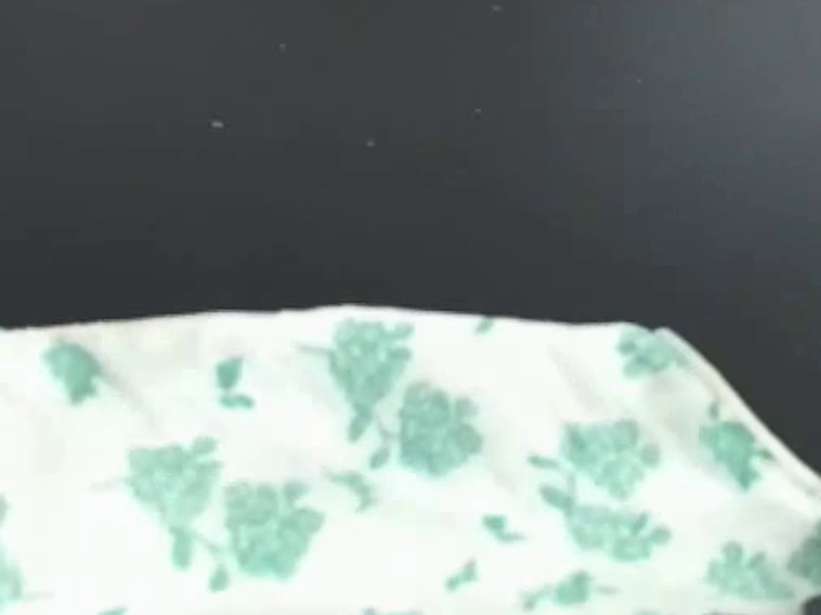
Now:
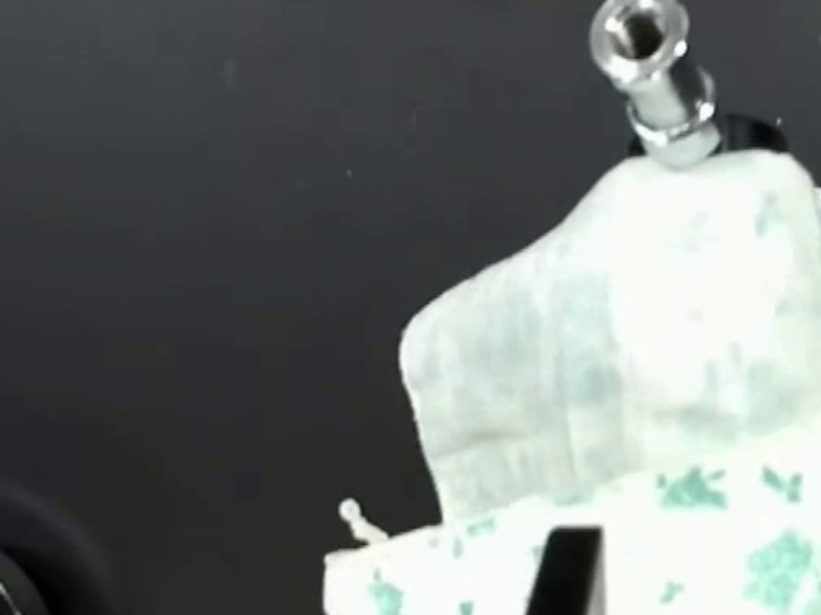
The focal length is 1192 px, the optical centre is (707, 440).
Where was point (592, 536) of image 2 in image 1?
moved
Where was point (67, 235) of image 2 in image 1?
out of view
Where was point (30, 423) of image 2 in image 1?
out of view
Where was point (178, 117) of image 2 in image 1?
out of view
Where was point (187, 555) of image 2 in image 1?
out of view
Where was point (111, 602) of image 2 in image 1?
out of view
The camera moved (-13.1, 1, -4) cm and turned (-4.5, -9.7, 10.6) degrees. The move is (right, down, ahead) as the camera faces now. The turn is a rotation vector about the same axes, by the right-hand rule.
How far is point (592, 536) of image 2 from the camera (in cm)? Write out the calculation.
Match in image 1: it moved, so can't triangulate
Depth ~ 15.1 cm
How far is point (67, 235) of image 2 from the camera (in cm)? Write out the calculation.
Match in image 1: out of view, so can't triangulate
Depth ~ 42.5 cm
